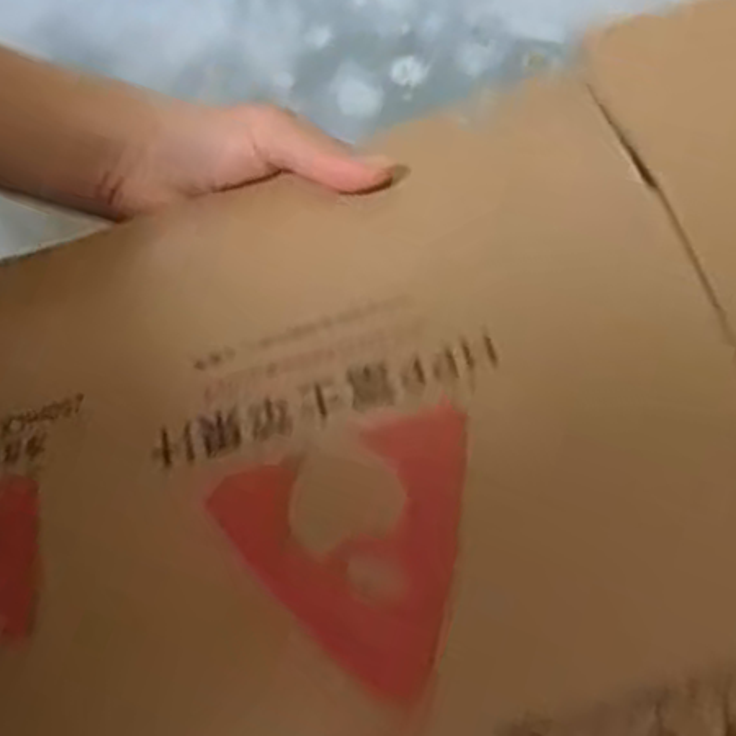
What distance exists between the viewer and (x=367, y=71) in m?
0.79

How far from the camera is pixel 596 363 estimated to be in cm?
39.8

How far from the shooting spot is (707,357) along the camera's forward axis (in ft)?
1.28

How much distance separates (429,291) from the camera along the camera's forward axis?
42.3 centimetres

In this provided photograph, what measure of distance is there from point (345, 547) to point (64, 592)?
0.320 feet

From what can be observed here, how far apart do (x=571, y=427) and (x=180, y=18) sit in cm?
51.0

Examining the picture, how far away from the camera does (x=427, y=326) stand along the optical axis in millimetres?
419

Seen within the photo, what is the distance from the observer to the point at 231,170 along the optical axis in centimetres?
48.5

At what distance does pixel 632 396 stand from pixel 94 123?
24.8cm

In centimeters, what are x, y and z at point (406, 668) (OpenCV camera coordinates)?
(1.0, 8.6, 36.8)

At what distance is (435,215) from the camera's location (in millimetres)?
444

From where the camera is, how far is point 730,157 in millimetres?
427

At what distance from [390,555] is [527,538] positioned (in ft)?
0.14

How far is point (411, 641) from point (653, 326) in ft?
0.41

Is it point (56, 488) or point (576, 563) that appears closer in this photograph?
point (576, 563)

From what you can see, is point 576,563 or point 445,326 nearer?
point 576,563

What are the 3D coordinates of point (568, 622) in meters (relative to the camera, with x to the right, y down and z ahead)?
(0.058, 0.073, 0.371)

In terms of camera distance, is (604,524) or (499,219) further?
(499,219)

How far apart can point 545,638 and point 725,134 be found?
0.19m

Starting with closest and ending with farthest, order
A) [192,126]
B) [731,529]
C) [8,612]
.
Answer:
[731,529] → [8,612] → [192,126]

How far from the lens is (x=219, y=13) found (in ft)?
2.61

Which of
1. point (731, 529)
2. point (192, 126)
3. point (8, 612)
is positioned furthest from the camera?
point (192, 126)

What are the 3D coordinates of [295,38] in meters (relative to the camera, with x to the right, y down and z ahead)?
(-0.049, -0.223, 0.790)
